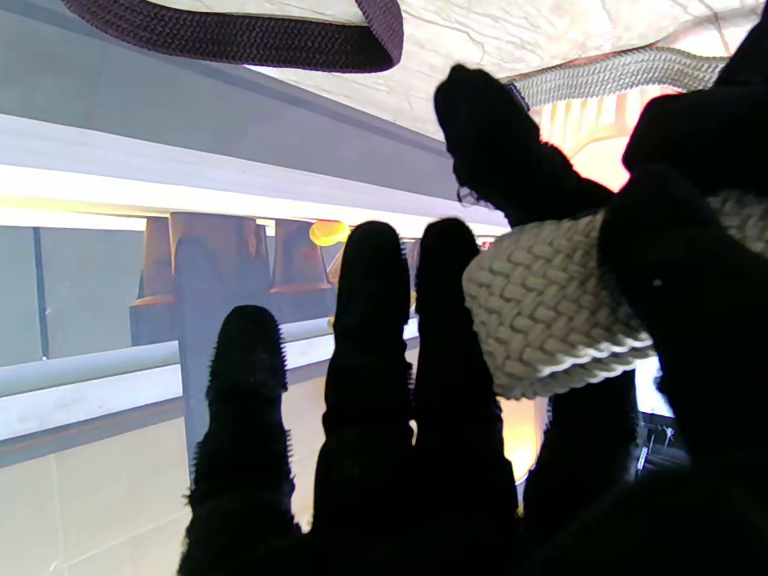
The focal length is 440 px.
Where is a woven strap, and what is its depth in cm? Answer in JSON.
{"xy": [235, 38], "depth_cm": 30.6}
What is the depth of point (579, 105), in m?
0.381
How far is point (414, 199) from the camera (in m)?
0.609
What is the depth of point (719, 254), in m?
0.064
